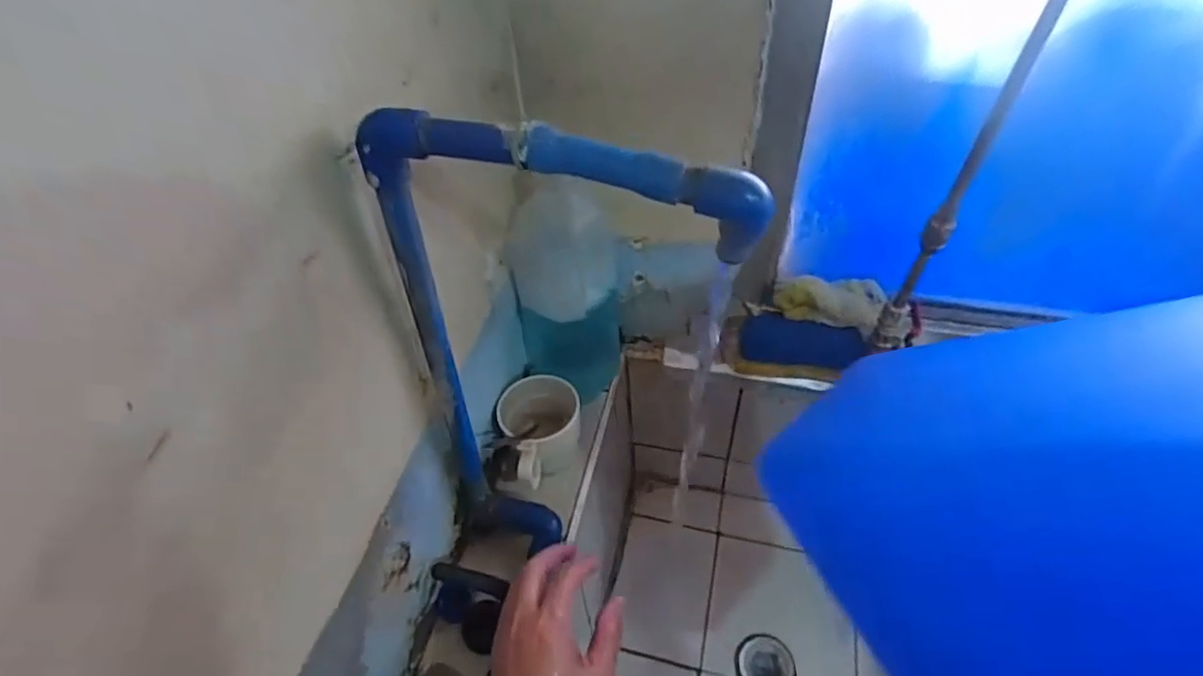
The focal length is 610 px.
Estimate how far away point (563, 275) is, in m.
0.648
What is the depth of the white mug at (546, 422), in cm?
67.2
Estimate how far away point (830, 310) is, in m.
0.747
